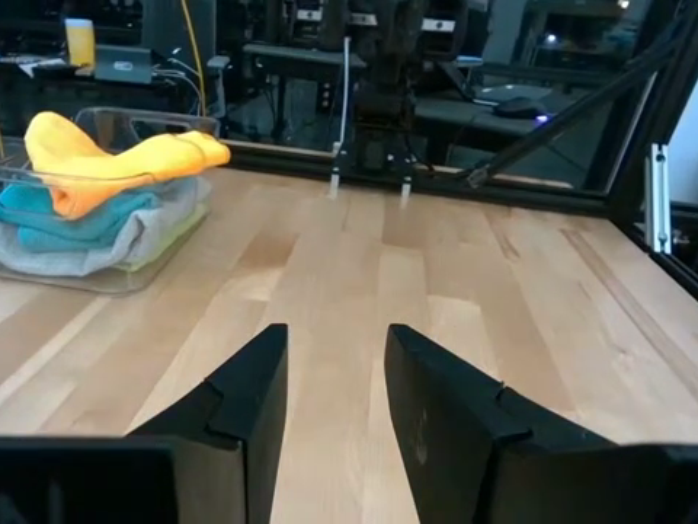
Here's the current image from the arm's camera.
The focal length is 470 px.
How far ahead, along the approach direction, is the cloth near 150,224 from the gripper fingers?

approx. 0.317 m

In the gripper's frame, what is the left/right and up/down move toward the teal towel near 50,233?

0.225 m to the left, 0.055 m down

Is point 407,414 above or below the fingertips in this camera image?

below

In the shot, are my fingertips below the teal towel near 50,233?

yes

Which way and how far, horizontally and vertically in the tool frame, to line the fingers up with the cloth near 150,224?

0.145 m to the left, 0.054 m down

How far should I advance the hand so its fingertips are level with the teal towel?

approx. 0.293 m

